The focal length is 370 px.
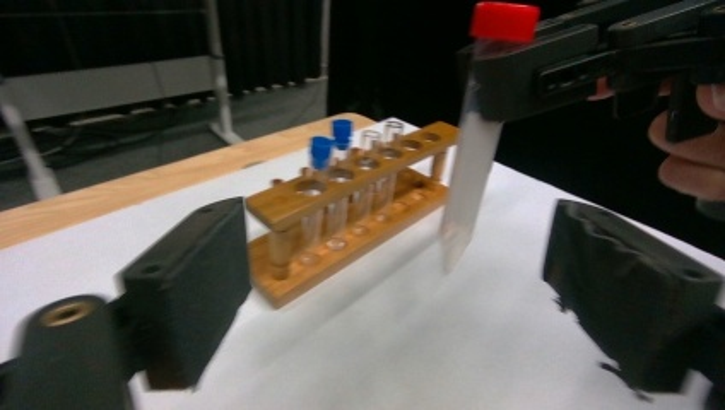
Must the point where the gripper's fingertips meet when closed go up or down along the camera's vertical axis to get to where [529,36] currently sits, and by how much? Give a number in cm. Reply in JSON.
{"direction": "up", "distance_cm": 6.2}

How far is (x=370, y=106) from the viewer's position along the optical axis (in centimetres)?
140.4

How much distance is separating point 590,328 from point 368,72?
4.495 feet

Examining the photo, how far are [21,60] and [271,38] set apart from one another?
121.8cm

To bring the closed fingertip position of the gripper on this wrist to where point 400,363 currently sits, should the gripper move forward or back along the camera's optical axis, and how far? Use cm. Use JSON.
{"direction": "forward", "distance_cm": 14.3}

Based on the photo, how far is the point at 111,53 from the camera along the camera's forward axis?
160.8cm

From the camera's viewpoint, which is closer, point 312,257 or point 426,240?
point 312,257

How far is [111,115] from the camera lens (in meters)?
1.894

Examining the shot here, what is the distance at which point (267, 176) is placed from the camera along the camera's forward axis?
0.439 m

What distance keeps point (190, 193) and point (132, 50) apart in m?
1.675

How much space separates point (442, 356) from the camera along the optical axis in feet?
0.862

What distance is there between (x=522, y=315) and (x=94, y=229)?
383 millimetres

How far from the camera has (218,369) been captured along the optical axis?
0.240m

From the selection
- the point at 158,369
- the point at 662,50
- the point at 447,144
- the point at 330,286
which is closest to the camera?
the point at 158,369

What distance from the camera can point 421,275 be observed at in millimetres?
326

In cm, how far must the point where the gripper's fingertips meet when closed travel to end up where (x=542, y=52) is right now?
7.4

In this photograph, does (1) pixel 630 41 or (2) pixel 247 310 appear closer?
(1) pixel 630 41

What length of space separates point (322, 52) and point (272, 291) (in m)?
2.584

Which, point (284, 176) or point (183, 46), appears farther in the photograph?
point (183, 46)

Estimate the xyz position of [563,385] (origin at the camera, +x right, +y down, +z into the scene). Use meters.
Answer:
(0.139, 0.124, 0.252)

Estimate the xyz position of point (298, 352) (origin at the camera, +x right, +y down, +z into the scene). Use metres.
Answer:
(-0.043, 0.102, 0.255)

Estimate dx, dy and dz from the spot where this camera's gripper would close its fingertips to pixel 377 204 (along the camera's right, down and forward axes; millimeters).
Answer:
(5, -8, 247)

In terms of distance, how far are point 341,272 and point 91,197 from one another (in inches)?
11.95

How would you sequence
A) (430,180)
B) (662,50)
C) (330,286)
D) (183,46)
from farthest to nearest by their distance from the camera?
1. (183,46)
2. (430,180)
3. (330,286)
4. (662,50)

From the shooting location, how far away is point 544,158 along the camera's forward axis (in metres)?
0.857

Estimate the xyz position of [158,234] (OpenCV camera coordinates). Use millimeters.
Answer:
(-188, 28, 341)

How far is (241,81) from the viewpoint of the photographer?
88.29 inches
